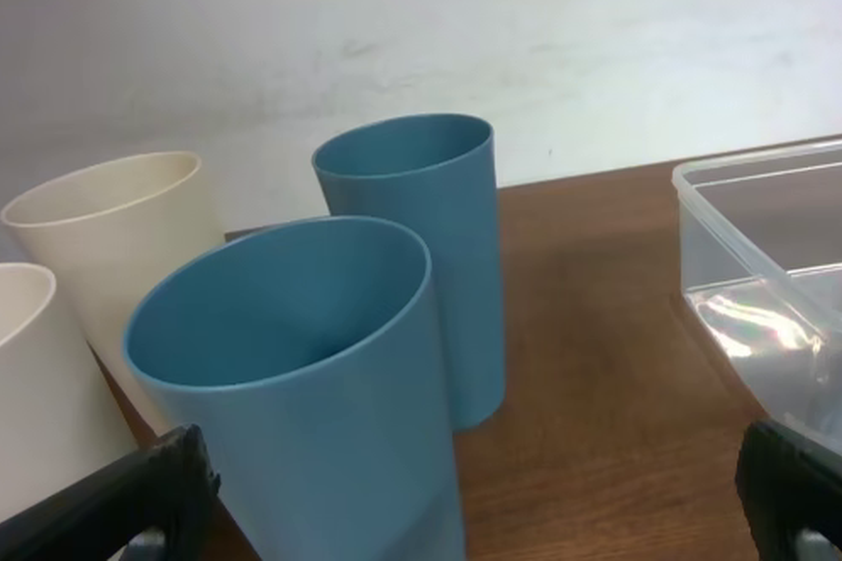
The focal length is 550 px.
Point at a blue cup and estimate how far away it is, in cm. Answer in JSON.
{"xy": [285, 343], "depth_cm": 22.9}
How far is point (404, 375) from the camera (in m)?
0.162
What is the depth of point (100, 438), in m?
0.233
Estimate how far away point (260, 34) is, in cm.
53.9
